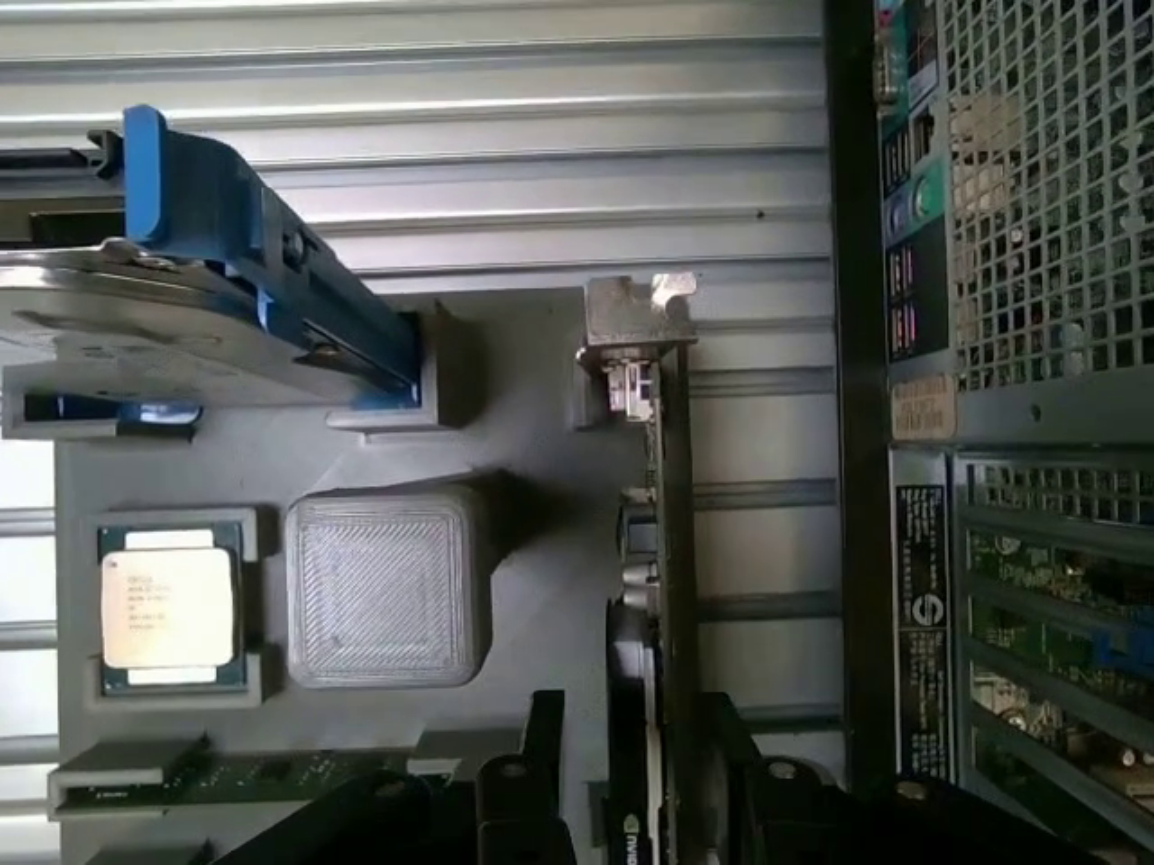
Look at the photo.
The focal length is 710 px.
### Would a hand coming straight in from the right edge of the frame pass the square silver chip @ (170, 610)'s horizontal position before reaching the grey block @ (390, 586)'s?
no

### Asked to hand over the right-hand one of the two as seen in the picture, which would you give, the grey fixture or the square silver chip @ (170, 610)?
the grey fixture

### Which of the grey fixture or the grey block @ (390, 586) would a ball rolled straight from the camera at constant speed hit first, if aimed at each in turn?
the grey block

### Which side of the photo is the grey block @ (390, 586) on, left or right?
left

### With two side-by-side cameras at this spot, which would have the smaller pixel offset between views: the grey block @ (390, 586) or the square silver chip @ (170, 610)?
the square silver chip

